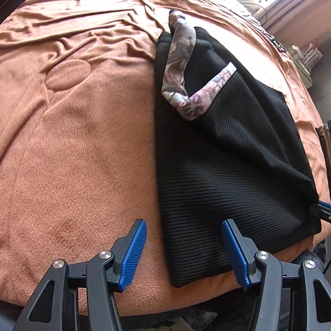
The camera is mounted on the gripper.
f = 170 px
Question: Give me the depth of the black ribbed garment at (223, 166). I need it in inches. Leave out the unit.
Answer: 5.8

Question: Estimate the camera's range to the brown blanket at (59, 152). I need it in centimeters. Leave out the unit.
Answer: 11.3

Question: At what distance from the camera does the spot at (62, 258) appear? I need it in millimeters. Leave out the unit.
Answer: 88

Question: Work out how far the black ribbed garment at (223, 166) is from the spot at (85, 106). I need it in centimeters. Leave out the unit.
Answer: 13.7

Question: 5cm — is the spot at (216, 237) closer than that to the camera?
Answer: Nope.

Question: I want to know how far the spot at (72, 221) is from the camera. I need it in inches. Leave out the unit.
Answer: 4.0

